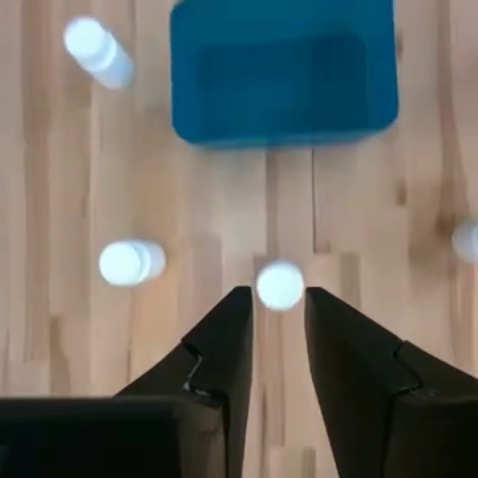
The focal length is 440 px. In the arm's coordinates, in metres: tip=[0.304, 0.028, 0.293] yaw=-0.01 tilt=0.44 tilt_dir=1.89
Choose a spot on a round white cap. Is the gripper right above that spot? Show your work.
Round white cap: pixel (279, 279)
Where the gripper would land: (306, 274)
Error right in the picture ≈ -0.020 m
Error up in the picture ≈ -0.001 m
Picture right, in the arm's axes = (cos(yaw), sin(yaw)) = (cos(-0.01), sin(-0.01)) = (1.000, -0.010)
Picture up, in the arm's axes = (-sin(yaw), cos(yaw)) = (0.010, 1.000)
Move = error right * picture right + error up * picture up = -0.020 * (1.000, -0.010) + (-0.001) * (0.010, 1.000) = (-0.020, -0.001) m
Target = tip + move = (0.304, 0.028) + (-0.020, -0.001) = (0.284, 0.027) m
Distance to move = sqrt((-0.020)^2 + (-0.001)^2) = 0.02002 m
Lined up (within 0.02 m)? 0.02002 >= 0.02, so no
